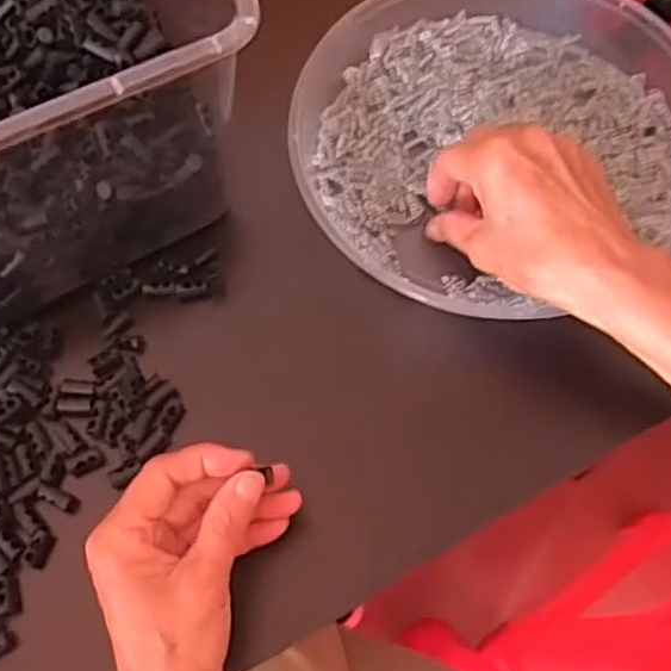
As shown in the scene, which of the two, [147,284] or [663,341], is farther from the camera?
[147,284]

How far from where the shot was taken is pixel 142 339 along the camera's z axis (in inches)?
16.42

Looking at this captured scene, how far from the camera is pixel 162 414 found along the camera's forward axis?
0.390m

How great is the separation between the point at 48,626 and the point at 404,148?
1.097ft

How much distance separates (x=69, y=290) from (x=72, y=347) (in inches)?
1.27

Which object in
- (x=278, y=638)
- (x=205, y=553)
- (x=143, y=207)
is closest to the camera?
(x=205, y=553)

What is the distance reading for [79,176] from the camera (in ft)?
1.259

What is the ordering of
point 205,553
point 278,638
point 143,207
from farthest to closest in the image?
point 143,207
point 278,638
point 205,553

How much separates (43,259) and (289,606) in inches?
8.64

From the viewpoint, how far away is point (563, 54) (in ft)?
1.629

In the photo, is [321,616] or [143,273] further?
[143,273]

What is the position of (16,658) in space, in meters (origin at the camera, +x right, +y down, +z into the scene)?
(-0.158, 0.160, 0.355)

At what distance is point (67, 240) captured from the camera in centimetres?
38.3

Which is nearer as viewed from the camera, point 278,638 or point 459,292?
point 278,638

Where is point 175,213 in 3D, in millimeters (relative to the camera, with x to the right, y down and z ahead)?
(-90, -67, 424)

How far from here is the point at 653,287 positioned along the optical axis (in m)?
0.342

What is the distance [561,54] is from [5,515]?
42.8cm

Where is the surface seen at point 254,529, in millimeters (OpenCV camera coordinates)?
(-39, 92, 349)

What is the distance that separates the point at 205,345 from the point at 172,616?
17.5 centimetres

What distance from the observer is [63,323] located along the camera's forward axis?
0.419 m

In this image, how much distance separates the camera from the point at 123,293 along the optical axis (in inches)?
16.60

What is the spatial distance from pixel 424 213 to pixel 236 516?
0.213 m

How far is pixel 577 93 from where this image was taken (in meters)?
0.476
